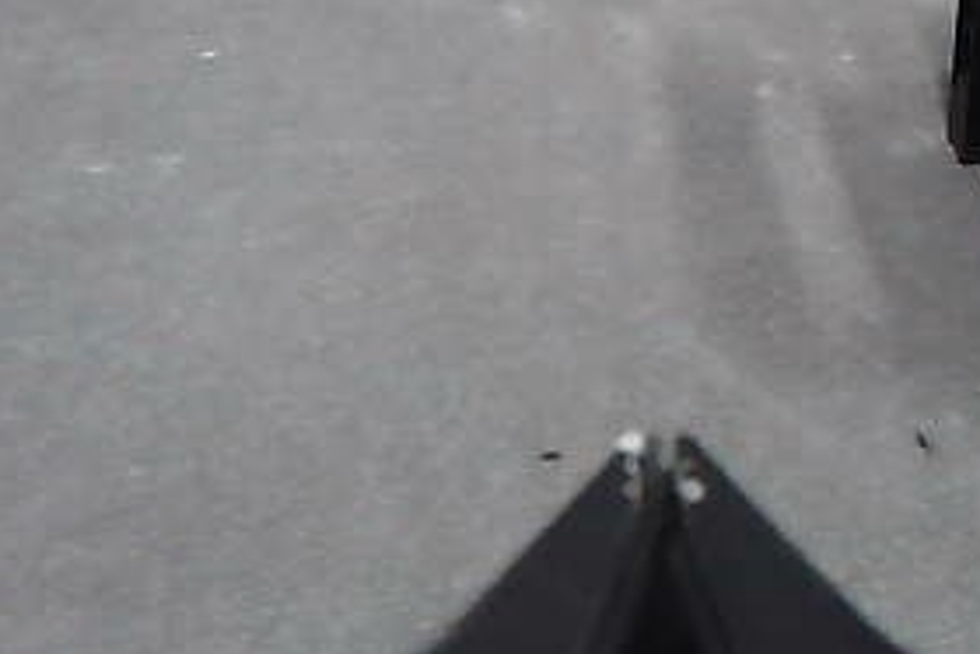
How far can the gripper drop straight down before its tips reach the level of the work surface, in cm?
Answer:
The drop is 11.6 cm.
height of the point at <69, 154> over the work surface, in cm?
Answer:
It's 0.0 cm up.
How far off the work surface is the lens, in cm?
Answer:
The camera is at 21.1 cm.
